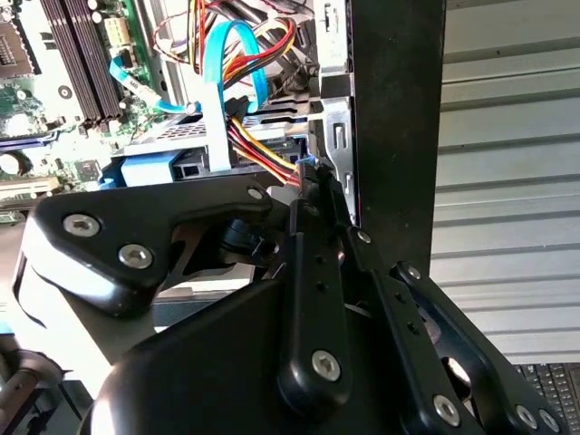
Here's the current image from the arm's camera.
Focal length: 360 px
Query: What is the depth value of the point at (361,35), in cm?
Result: About 14 cm
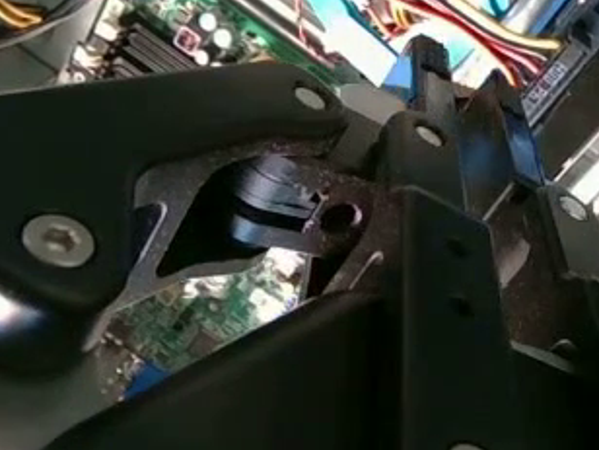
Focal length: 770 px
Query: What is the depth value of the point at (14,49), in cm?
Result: About 40 cm
